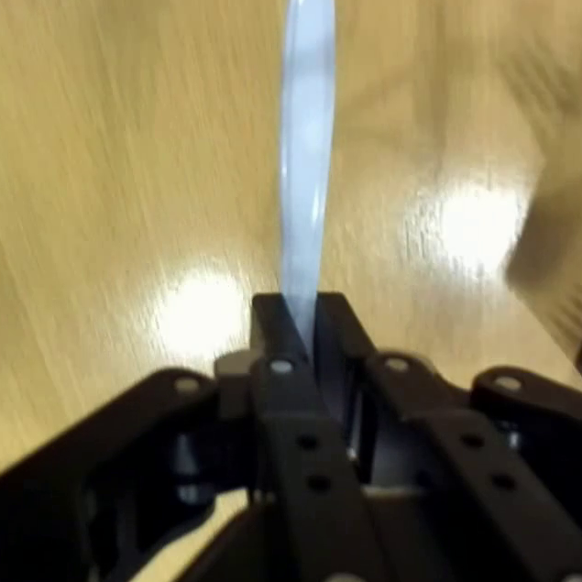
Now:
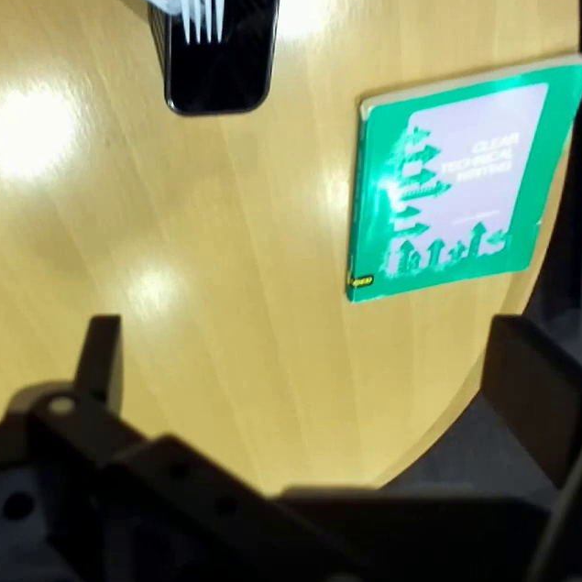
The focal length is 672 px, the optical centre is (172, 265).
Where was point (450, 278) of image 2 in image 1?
out of view
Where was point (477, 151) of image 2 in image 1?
out of view
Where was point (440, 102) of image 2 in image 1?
out of view
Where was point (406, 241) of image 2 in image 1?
out of view
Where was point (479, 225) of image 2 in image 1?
out of view
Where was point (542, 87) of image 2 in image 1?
out of view
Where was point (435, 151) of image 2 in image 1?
out of view
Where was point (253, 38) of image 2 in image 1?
out of view
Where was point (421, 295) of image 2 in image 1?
out of view
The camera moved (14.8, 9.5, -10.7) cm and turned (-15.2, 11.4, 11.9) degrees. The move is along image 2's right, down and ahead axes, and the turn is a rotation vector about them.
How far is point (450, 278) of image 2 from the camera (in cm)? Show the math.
Match in image 1: out of view, so can't triangulate
Depth ≈ 68.7 cm
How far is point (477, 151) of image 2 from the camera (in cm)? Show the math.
Match in image 1: out of view, so can't triangulate
Depth ≈ 57.8 cm
